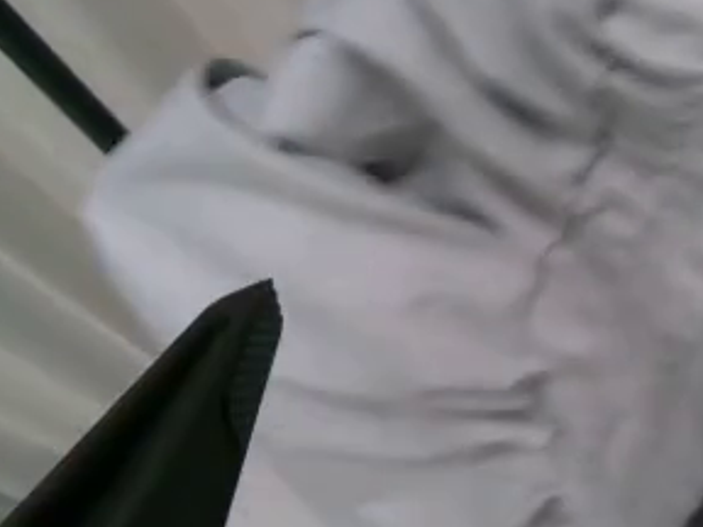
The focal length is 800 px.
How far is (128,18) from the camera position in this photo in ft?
3.830

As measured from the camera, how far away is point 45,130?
1277 millimetres

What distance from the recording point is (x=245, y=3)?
1.164m

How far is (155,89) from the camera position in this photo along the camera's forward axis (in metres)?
1.217

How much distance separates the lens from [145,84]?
1222 mm

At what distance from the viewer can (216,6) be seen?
1.167 m
